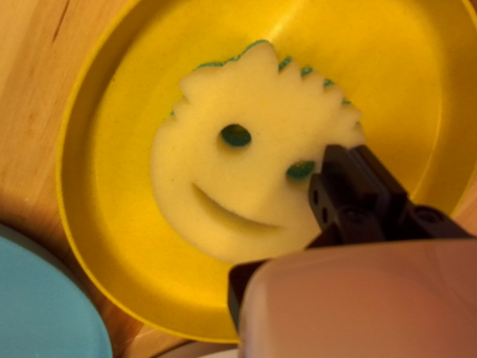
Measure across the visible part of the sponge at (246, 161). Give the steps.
True span ~ 9.6 cm
Endpoints: (202, 252), (296, 62)
Span in the image = sqrt((296 - 202)**2 + (252 - 62)**2) = 212 px
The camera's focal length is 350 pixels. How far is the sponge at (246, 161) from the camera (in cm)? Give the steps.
Depth = focal length * true span / span in the image = 350 * 9.6 / 212 = 15.8 cm
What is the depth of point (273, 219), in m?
0.166
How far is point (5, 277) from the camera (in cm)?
21.5
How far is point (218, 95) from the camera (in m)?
0.144
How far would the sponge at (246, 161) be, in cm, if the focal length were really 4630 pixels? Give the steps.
Depth = focal length * true span / span in the image = 4630 * 9.6 / 212 = 209.7 cm
